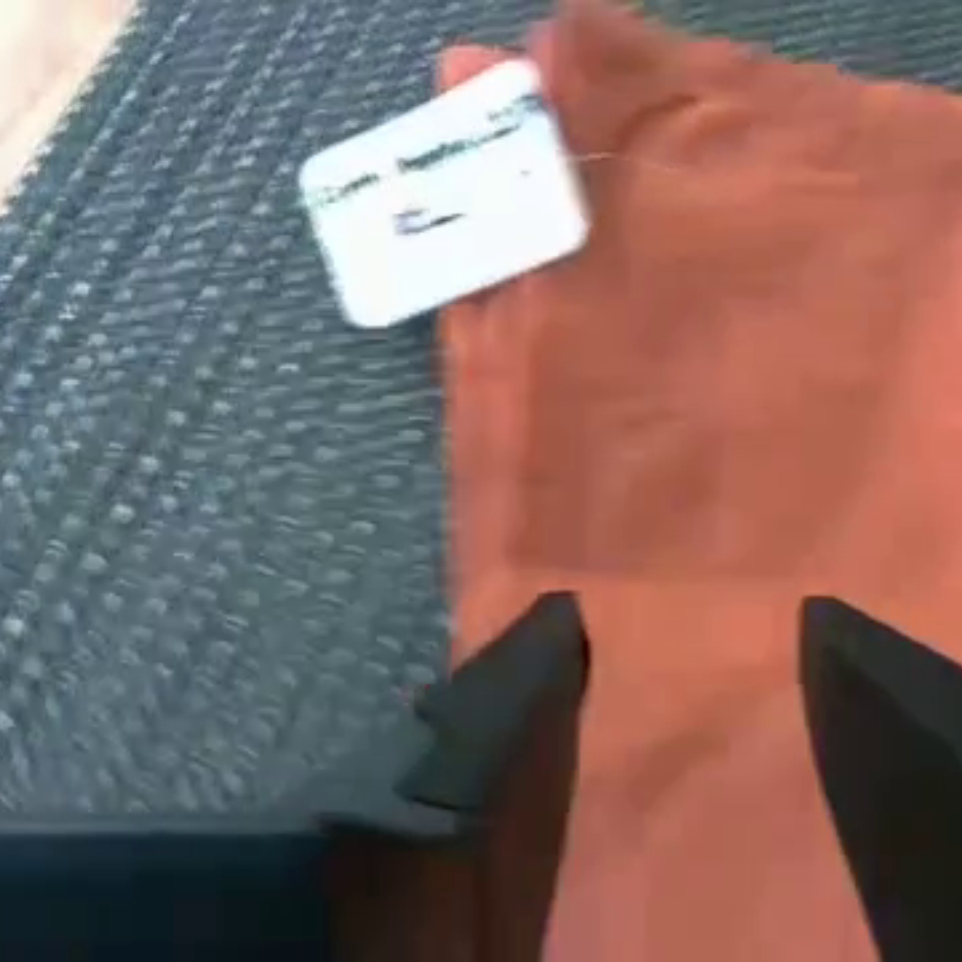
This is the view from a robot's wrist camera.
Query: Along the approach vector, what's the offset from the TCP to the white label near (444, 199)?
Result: 8.8 cm.
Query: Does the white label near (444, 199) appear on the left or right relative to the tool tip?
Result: Left.
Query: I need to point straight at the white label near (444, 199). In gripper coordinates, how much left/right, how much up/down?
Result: Left by 4.3 cm / up by 5.1 cm.
